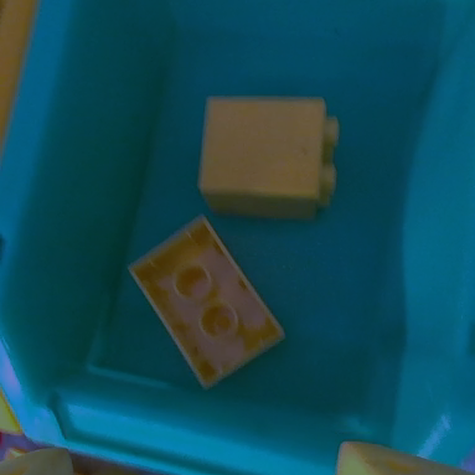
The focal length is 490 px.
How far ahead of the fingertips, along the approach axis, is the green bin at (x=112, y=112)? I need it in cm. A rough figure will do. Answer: 10 cm
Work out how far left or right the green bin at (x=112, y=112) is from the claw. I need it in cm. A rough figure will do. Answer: left: 3 cm
